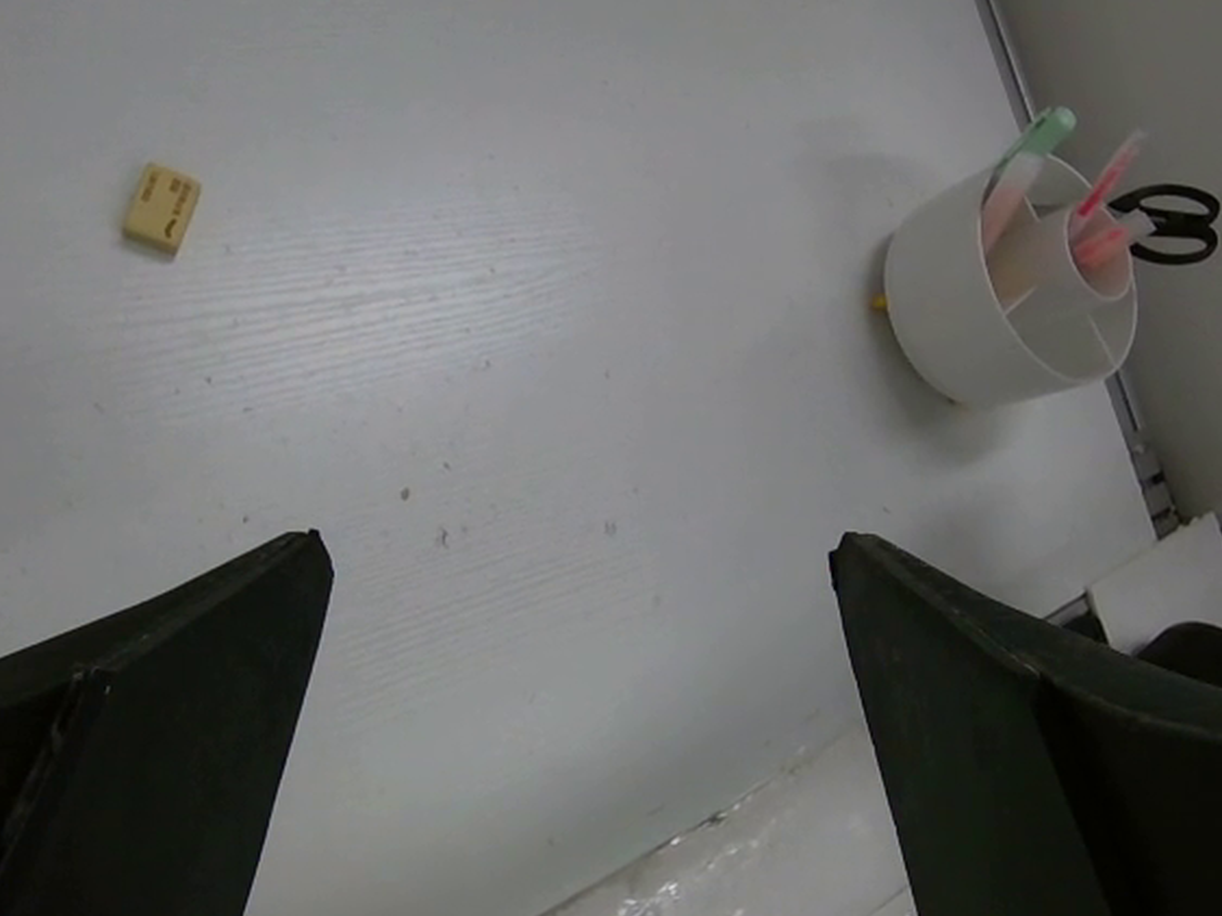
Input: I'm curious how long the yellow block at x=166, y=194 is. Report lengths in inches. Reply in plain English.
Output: In real life, the yellow block at x=166, y=194 is about 1.3 in long.
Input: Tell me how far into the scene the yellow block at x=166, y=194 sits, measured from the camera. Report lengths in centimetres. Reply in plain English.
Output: Seen from the camera, the yellow block at x=166, y=194 lies at a depth of 36.0 cm.
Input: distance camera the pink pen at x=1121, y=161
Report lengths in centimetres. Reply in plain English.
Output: The estimated depth of the pink pen at x=1121, y=161 from the camera is 45.9 cm.
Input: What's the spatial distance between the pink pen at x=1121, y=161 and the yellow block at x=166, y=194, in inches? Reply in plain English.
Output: The distance separating the pink pen at x=1121, y=161 and the yellow block at x=166, y=194 is roughly 19.0 in.
